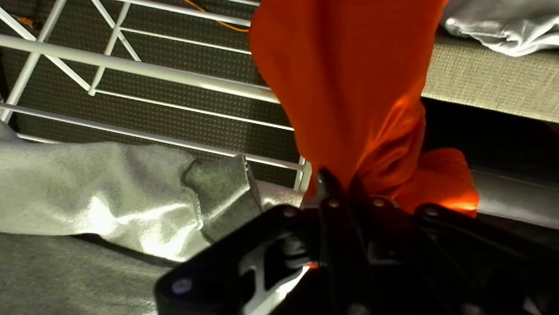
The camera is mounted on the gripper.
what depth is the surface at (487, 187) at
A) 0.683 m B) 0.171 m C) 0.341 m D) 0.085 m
A)
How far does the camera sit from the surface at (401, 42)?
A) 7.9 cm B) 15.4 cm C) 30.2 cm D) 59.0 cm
B)
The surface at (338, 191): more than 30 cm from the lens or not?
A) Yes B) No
B)
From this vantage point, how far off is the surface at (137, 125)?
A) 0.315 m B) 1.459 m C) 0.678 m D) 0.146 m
B)
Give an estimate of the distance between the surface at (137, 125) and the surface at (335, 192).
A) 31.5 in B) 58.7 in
B)
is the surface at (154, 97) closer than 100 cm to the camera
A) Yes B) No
B)
